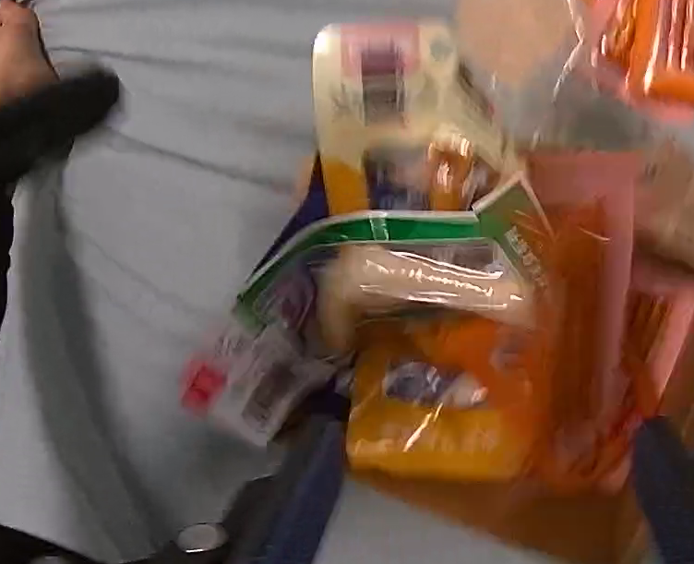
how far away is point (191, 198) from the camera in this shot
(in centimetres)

33.7

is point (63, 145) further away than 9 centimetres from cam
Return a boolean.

true

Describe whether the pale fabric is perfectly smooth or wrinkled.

The pale fabric is wrinkled, with several creases and folds.

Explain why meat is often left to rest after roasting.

Resting lets the juices settle back through the meat so that it stays moist when it is cut.

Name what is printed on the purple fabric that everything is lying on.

The fabric is pale grey-blue and plain.

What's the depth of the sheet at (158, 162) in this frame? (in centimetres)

35.1

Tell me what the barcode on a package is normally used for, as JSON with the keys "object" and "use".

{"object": "barcode", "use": "being scanned to identify a product and its price"}

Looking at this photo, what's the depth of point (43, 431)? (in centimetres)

47.8

